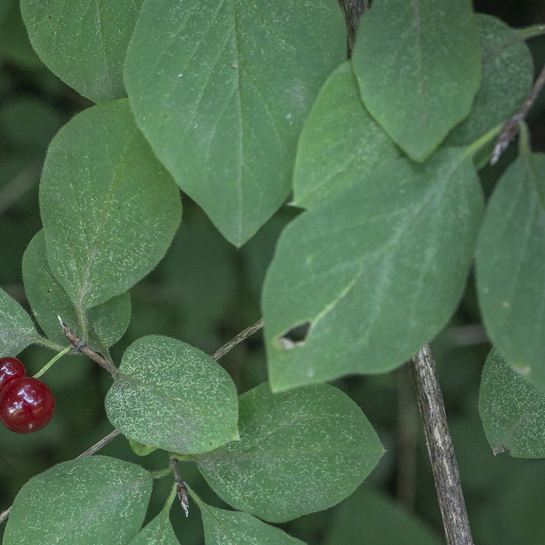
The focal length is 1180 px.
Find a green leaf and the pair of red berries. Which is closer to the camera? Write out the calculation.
Green leaf: pixel (371, 271), depth ≈ 14.6 cm
Pair of red berries: pixel (20, 396), depth ≈ 17.7 cm
Depths: 14.6 < 17.7
Closer: green leaf
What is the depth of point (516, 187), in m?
0.148
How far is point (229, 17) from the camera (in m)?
0.161
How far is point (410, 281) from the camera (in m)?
0.146
